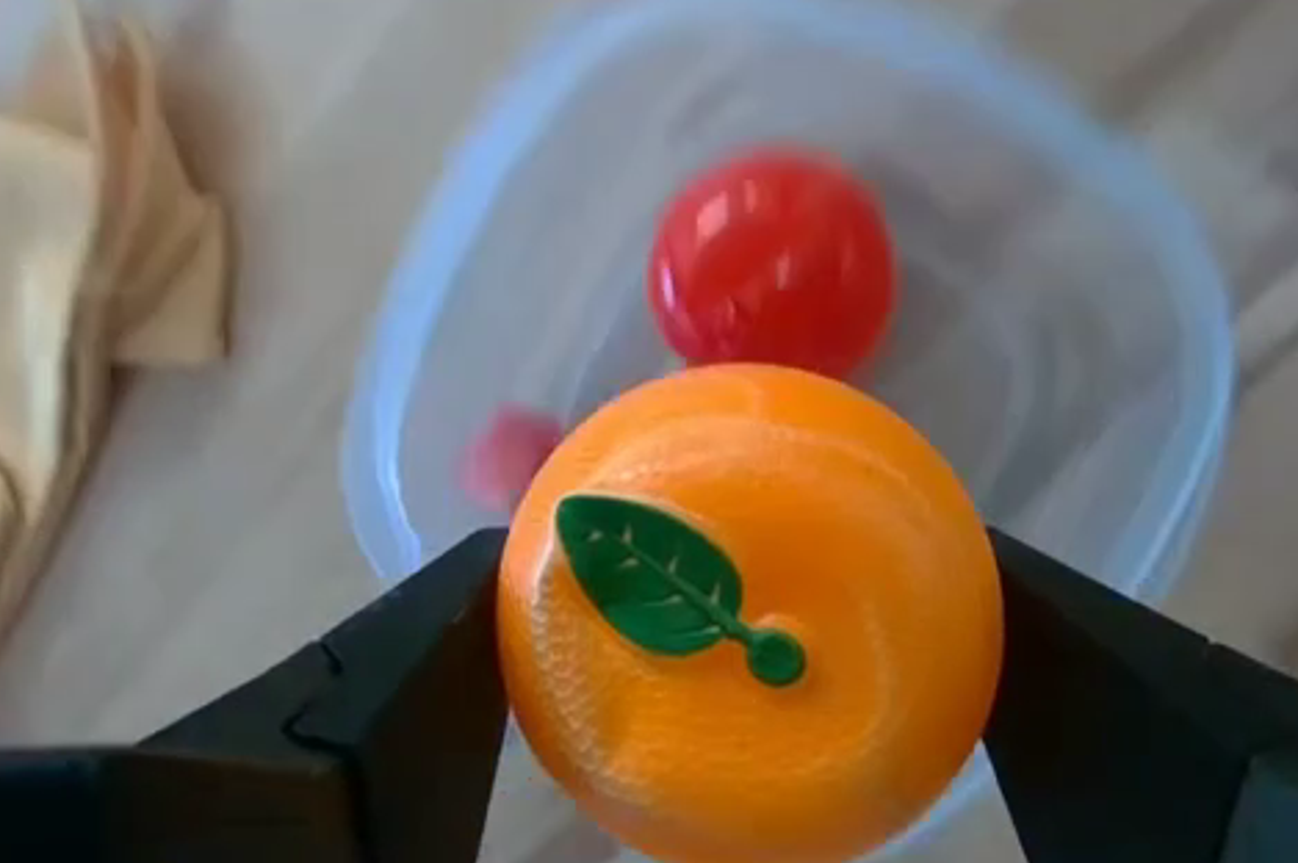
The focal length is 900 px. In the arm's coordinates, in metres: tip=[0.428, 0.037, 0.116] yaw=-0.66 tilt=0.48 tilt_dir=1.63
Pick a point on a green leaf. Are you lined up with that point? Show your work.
Green leaf: at (654, 576)
Where the gripper would land: (754, 577)
Error right in the image ≈ 0.001 m
Error up in the image ≈ 0.006 m
Image right, in the arm's axes = (cos(yaw), sin(yaw)) = (cos(-0.66), sin(-0.66)) = (0.790, -0.613)
Image up, in the arm's axes = (-sin(yaw), cos(yaw)) = (0.613, 0.790)
Move = error right × image right + error up × image up = 0.001 × (0.790, -0.613) + 0.006 × (0.613, 0.790) = (0.004, 0.004) m
New position = tip + move = (0.428, 0.037) + (0.004, 0.004) = (0.432, 0.041) m
Distance to move = √(0.004² + 0.004²) = 0.006 m
Lined up (within 0.02 m)? 0.006 < 0.02, so yes
